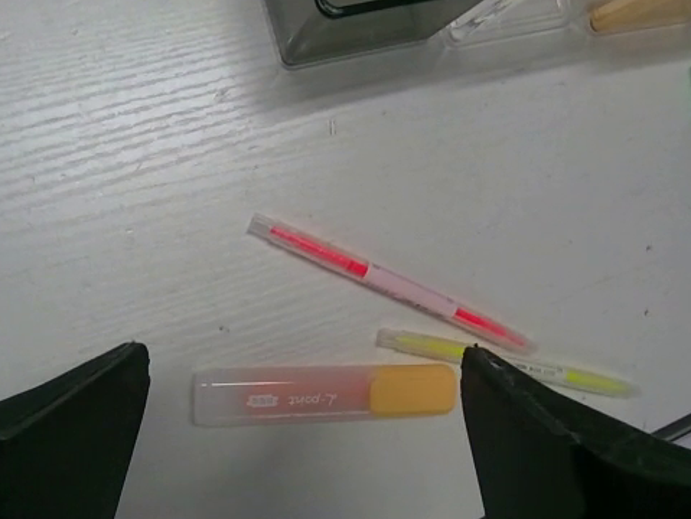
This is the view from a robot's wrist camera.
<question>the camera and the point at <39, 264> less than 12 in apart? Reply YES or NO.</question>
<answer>YES.</answer>
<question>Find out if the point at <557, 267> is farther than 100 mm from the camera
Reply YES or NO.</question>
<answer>YES.</answer>
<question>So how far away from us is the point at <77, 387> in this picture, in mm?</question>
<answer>106</answer>
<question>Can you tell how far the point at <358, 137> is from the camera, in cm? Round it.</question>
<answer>26</answer>
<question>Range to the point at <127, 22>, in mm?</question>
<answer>223</answer>
